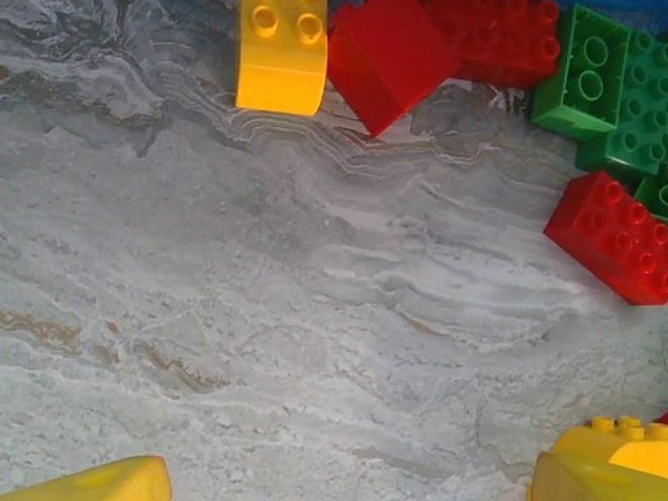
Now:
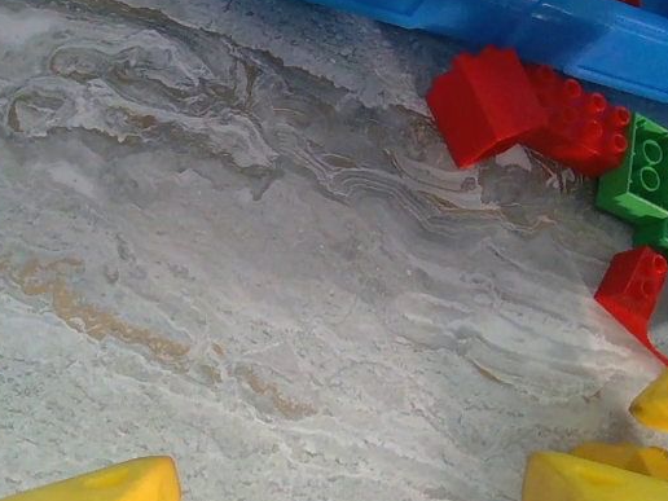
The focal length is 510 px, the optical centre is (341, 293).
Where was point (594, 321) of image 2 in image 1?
[543, 258]
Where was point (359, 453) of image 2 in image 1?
[278, 421]
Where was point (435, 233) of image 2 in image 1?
[356, 175]
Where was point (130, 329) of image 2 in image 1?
[10, 315]
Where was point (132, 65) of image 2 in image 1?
out of view
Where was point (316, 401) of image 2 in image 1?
[228, 372]
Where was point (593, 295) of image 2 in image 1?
[543, 229]
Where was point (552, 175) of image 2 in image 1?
[496, 93]
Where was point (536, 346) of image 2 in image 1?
[476, 291]
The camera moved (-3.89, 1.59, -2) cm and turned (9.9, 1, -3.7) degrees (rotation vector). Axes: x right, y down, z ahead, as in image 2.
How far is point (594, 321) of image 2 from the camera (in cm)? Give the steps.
In image 1: (543, 258)
Lens distortion: small
Without the rotation = (543, 258) rotated by (-9.9, -1, 3.7) degrees = (533, 359)
Parallax in x = 533 − 594 = -61 px
Pixels from centre = 533 − 341 = 192 px
Depth = (focal length × move right − pixels from centre × move ahead) ÷ parallax = (510 × (-3.89) − 192 × (-2)) ÷ (-61) = (-1983.9 − (-384)) ÷ (-61) = -1599.9 ÷ (-61) = 26.2 cm
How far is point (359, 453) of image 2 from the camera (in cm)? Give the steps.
In image 1: (278, 421)
Lens distortion: small
Without the rotation = (278, 421) rotated by (-9.9, -1, 3.7) degrees = (253, 515)
Parallax in x = 253 − 359 = -106 px
Pixels from centre = 253 − 341 = -88 px
Depth = (focal length × move right − pixels from centre × move ahead) ÷ parallax = (510 × (-3.89) − (-88) × (-2)) ÷ (-106) = (-1983.9 − 176) ÷ (-106) = -2159.9 ÷ (-106) = 20.4 cm
